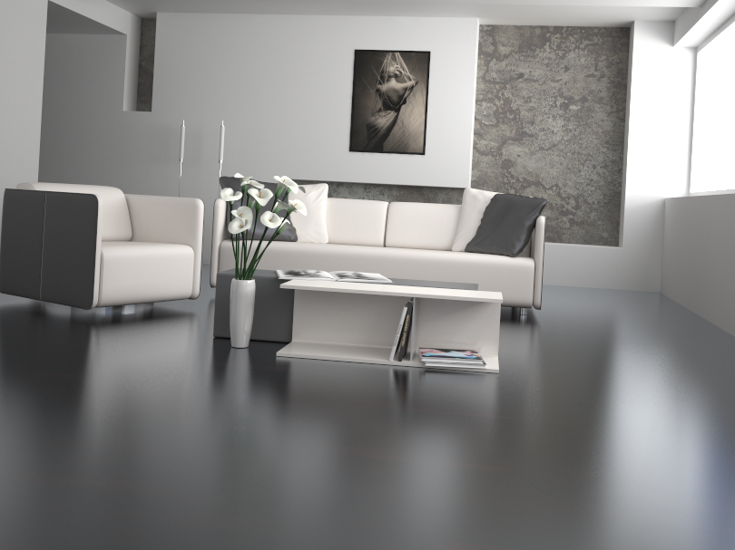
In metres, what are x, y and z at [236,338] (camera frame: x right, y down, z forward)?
(-0.59, 0.28, 3.69)

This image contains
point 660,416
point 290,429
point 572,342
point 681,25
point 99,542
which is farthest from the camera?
point 681,25

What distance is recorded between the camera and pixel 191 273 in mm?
4802

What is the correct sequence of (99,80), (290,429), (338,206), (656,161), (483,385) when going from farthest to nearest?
(99,80) > (656,161) > (338,206) > (483,385) > (290,429)

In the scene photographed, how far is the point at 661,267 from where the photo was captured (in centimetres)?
726

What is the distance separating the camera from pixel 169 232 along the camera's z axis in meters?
4.93

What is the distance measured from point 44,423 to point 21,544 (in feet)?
2.76

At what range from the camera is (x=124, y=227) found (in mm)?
5060

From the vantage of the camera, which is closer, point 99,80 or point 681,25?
point 681,25

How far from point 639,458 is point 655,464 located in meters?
0.05

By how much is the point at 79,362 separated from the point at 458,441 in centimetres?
163

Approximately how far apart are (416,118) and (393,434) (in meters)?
5.50

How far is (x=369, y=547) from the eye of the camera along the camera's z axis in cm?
168

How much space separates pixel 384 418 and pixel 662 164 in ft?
18.0

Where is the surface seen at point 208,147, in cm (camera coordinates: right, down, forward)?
(-160, -129, 801)

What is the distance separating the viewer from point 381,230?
5877 mm

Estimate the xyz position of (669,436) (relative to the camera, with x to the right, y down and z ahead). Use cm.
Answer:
(97, 52, 260)

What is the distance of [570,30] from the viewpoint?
24.7ft

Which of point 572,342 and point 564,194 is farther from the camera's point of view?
point 564,194

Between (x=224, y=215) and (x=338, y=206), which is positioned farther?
(x=338, y=206)

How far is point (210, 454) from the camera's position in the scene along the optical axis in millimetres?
2215

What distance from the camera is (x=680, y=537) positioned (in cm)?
180

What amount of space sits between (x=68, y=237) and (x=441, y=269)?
229cm
